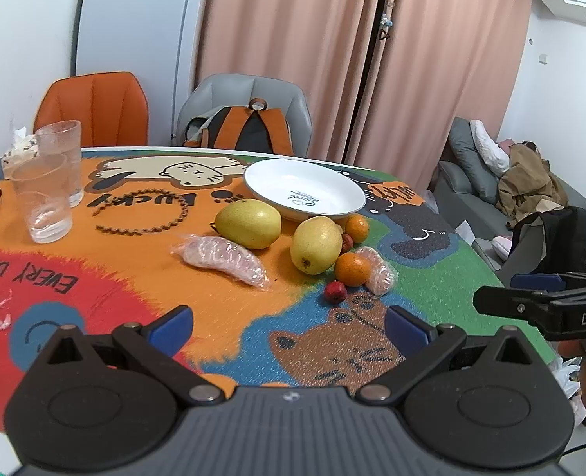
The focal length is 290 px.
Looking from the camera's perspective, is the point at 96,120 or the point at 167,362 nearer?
the point at 167,362

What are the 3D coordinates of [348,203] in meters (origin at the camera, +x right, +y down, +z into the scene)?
(0.096, -0.059, 0.491)

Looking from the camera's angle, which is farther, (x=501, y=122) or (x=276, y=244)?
(x=501, y=122)

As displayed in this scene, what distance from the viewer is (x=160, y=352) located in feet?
0.245

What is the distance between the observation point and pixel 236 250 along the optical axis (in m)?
0.327

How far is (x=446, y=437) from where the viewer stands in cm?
4.0

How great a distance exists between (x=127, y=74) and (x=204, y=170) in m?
0.792

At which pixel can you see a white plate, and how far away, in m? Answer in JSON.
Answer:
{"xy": [305, 192], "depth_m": 0.524}

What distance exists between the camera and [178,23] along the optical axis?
2.831ft

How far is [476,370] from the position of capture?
59 mm

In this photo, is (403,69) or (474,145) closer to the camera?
(403,69)

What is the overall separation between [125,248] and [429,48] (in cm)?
205.6

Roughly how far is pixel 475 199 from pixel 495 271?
107.0 cm

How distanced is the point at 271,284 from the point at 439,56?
205.6 cm

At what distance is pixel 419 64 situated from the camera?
5.075ft

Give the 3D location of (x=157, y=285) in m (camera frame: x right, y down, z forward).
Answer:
(-0.144, 0.051, 0.284)

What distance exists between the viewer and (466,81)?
1679 millimetres

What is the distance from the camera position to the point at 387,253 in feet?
1.394

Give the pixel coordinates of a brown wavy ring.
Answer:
[143,217]
